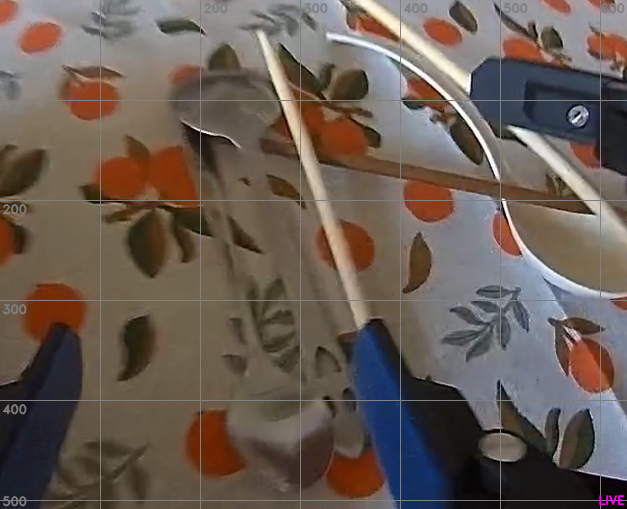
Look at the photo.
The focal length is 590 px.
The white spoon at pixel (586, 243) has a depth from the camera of 8.9 inches.
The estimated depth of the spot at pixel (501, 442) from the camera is 3.4 inches.
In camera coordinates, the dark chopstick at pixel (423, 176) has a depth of 9.0 inches.
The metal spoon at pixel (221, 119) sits 8.9 inches from the camera.
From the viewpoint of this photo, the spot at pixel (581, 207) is 9.2 inches away.
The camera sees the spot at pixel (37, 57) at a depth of 9.0 inches.
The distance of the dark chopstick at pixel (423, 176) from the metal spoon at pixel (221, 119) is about 3.3 inches.
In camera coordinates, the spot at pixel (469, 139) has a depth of 9.7 inches.
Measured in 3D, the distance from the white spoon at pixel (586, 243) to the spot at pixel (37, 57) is 9.7 inches.
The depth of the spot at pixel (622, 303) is 8.6 inches.
